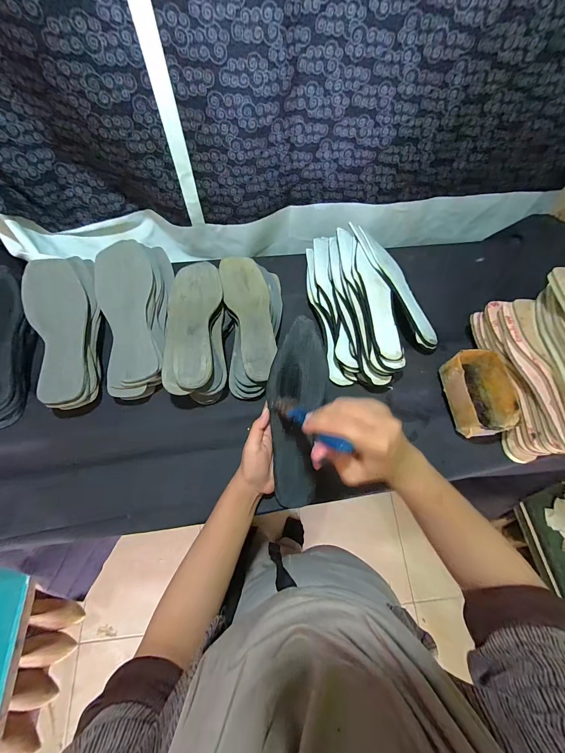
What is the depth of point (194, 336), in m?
0.462
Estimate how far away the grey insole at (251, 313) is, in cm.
49.8
